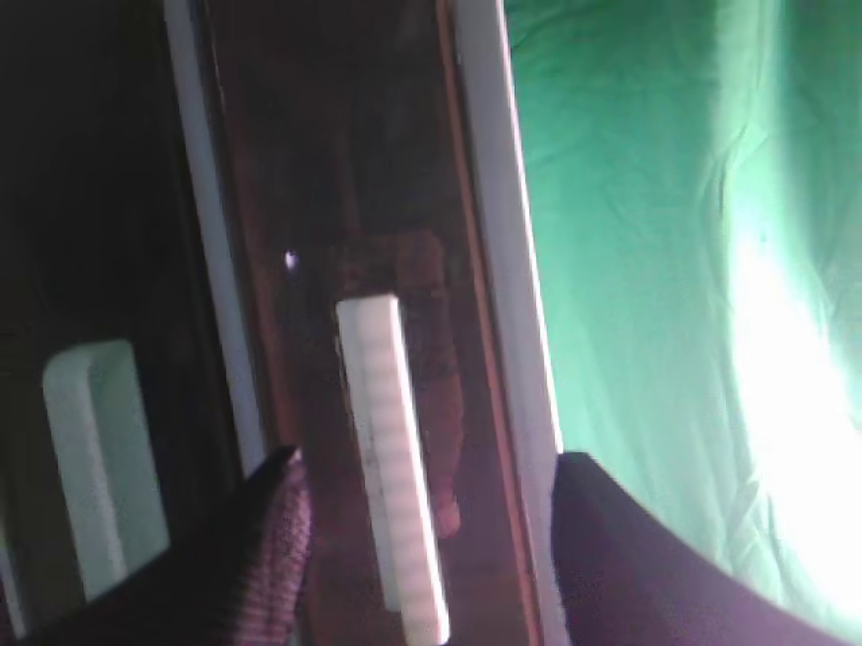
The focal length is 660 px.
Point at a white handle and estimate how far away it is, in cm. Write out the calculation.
Position in the image: (369, 322)
Edges: (366, 477), (423, 468)
Apparent size = √((423 − 366)² + (477 − 468)²) = 58 px
Real size ≈ 1.7 cm
Depth = focal length × real size / apparent size = 660 × 1.7 / 58 = 19.3 cm
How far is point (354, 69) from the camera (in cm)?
21.5
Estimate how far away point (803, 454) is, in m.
0.44
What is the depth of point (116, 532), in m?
0.20
